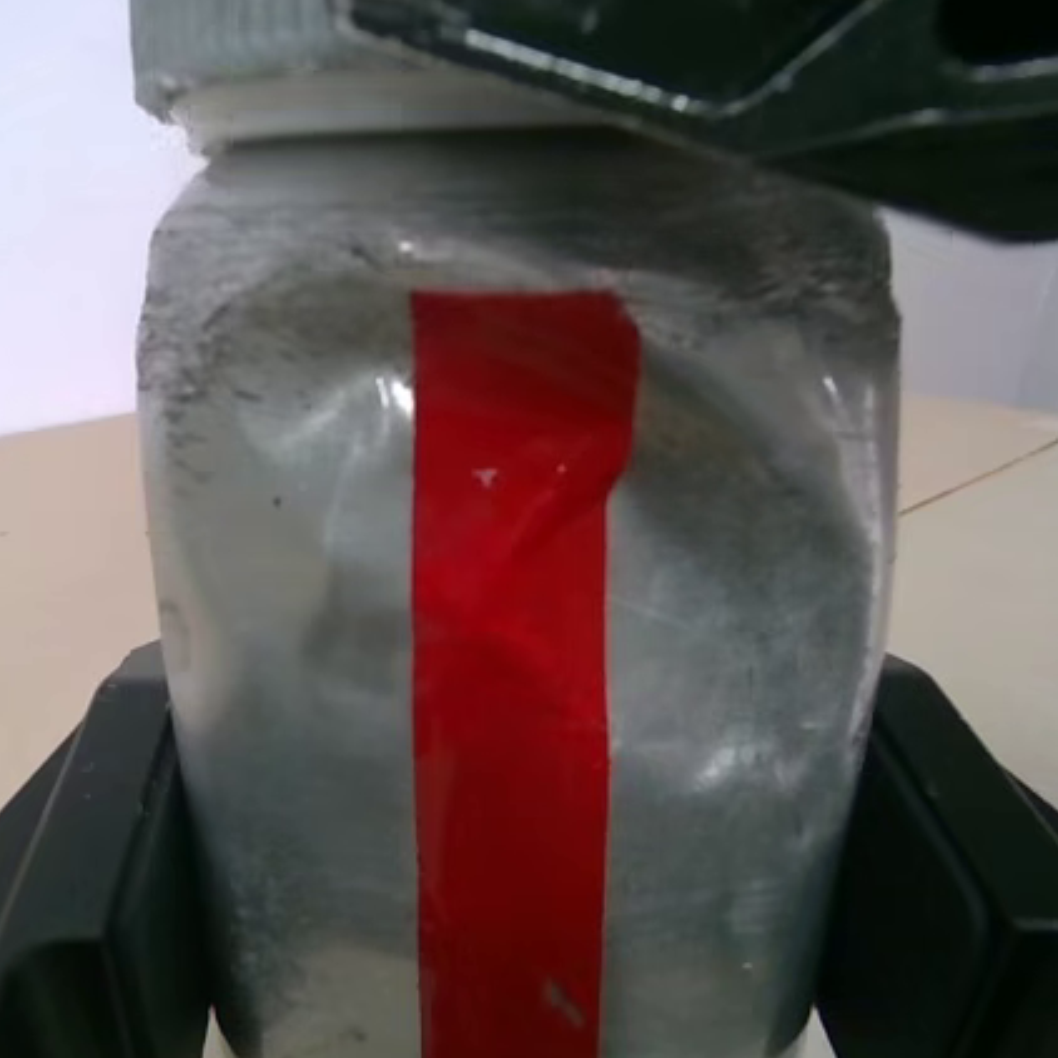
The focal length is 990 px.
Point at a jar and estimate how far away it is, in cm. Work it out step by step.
Location: (520, 668)
Opposite edges: (159, 587), (886, 576)
Size in pixels = √((886 - 159)² + (587 - 576)²) = 727 px
Real size ≈ 4.5 cm
Distance = focal length · real size / size in pixels = 990 · 4.5 / 727 = 6.1 cm
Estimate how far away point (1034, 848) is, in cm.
6.1
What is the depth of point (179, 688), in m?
0.066
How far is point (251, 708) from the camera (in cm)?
6.3
